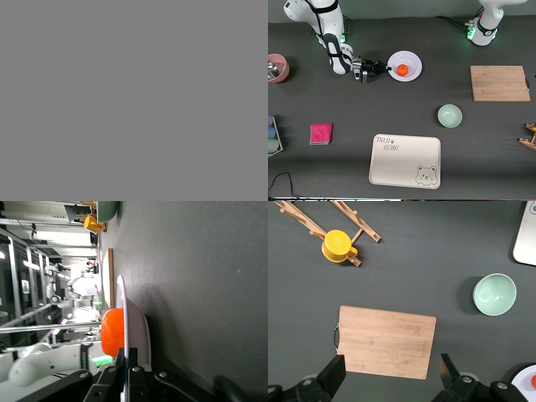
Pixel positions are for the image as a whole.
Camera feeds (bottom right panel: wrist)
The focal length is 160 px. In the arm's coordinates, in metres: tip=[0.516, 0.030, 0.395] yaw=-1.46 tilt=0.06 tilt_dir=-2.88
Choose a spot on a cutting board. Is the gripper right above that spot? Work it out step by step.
Cutting board: pixel (385, 341)
Spot straight below the gripper: (399, 304)
Error right in the image ≈ -0.051 m
Error up in the image ≈ -0.127 m
Image right, in the arm's axes = (cos(yaw), sin(yaw)) = (cos(-1.46), sin(-1.46)) = (0.111, -0.994)
Image up, in the arm's axes = (-sin(yaw), cos(yaw)) = (0.994, 0.111)
Move = error right * image right + error up * image up = -0.051 * (0.111, -0.994) + (-0.127) * (0.994, 0.111) = (-0.132, 0.037) m
Target = tip + move = (0.516, 0.030) + (-0.132, 0.037) = (0.384, 0.067) m
Length of the move = sqrt((-0.132)^2 + 0.037^2) = 0.137 m
Lined up (within 0.02 m)? 0.137 >= 0.02, so no
